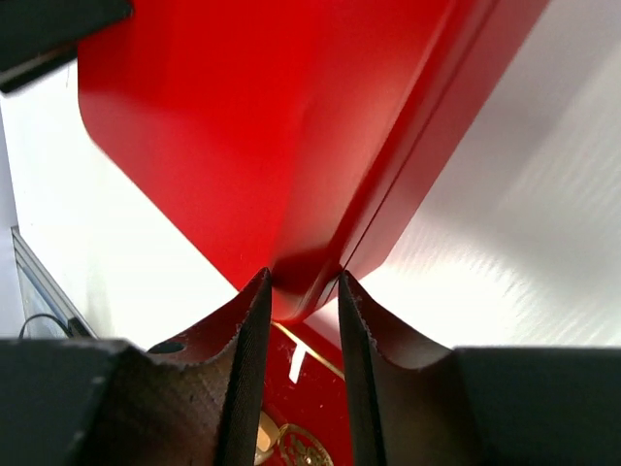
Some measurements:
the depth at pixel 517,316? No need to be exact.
16 centimetres or so.
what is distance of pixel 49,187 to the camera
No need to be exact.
Around 47 centimetres.
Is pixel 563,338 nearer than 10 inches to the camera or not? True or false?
true
